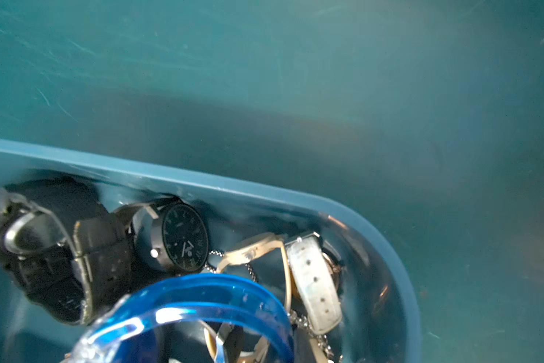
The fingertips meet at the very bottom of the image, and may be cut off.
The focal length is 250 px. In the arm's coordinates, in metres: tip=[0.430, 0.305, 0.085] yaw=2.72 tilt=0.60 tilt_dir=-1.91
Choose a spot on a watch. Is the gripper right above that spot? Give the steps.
Watch: pixel (42, 228)
Going straight down, the gripper lands at: (282, 353)
Offset right in the image ≈ -0.127 m
Offset up in the image ≈ 0.046 m
Image right, in the arm's axes = (cos(yaw), sin(yaw)) = (cos(2.72), sin(2.72)) = (-0.912, 0.409)
Image up, in the arm's axes = (-sin(yaw), cos(yaw)) = (-0.409, -0.912)
Move = offset right × image right + offset up × image up = -0.127 × (-0.912, 0.409) + 0.046 × (-0.409, -0.912) = (0.097, -0.094) m
Goal = tip + move = (0.430, 0.305) + (0.097, -0.094) = (0.527, 0.211) m
Distance to move = √(0.097² + (-0.094)²) = 0.135 m
Lined up (within 0.02 m)? 0.135 ≥ 0.02, so no
